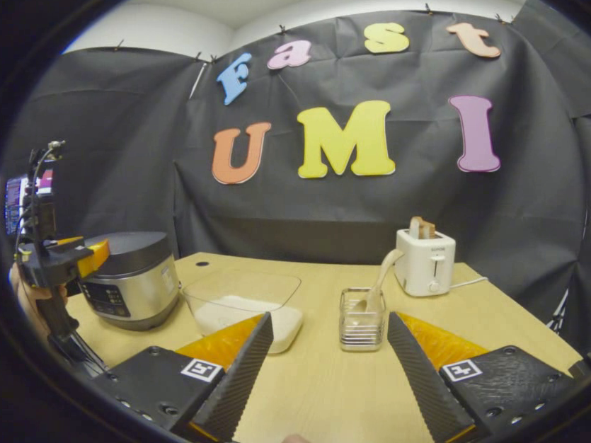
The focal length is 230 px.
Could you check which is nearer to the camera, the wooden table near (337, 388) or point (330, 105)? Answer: The wooden table near (337, 388)
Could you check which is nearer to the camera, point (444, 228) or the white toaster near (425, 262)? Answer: The white toaster near (425, 262)
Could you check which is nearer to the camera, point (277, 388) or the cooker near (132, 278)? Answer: Point (277, 388)
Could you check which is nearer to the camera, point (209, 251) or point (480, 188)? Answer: Point (480, 188)
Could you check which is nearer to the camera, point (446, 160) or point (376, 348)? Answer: Point (376, 348)
